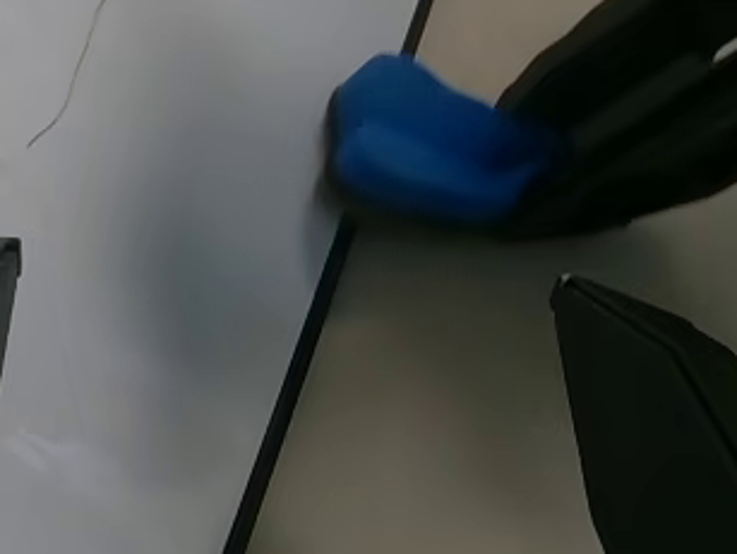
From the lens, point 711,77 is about 0.190 meters away.
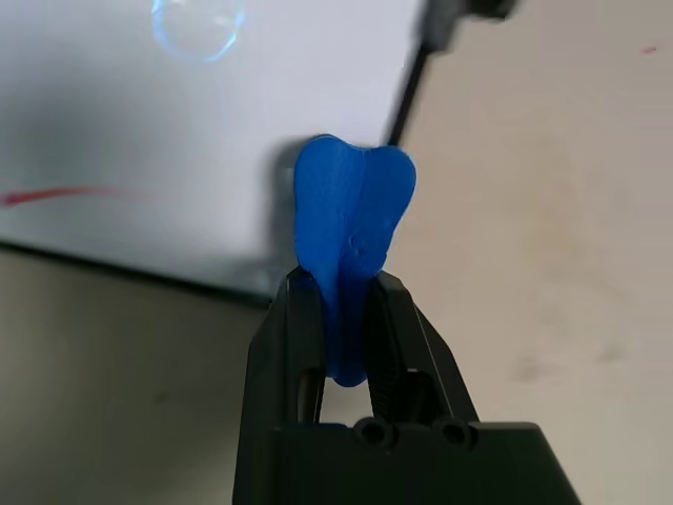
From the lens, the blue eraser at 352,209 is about 0.114 meters away.
